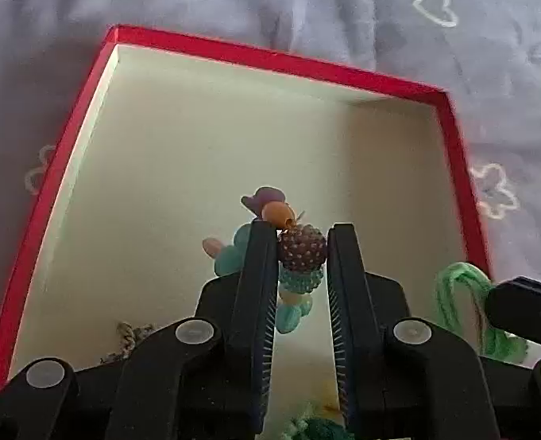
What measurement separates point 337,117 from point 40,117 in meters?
0.17

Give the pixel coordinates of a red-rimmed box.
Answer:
(469, 179)

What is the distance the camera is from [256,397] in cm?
7.8

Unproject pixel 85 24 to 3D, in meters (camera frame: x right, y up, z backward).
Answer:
(-0.118, 0.117, -0.274)

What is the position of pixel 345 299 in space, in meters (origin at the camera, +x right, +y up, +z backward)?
(0.015, -0.016, -0.097)

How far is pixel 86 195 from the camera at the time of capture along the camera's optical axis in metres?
0.23

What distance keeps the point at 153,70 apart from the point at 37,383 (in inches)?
9.33

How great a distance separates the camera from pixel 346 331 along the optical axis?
0.289 ft

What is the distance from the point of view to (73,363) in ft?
0.63

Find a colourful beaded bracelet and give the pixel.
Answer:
(300, 263)

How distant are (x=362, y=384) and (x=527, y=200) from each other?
0.858 ft

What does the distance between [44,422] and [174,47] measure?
0.25 m

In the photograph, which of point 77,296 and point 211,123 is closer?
point 77,296

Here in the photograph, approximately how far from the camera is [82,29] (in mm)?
272

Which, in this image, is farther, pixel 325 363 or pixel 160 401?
pixel 325 363

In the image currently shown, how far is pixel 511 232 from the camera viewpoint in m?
0.27

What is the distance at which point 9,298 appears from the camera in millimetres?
173

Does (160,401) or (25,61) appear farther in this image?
(25,61)

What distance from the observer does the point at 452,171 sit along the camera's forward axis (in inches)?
10.77
